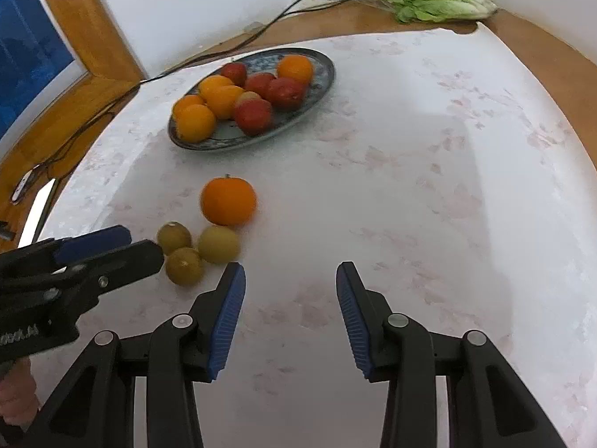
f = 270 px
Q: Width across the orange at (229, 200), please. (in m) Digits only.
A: 0.036
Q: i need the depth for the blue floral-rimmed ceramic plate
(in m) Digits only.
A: 0.230
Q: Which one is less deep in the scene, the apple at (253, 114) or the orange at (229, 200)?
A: orange
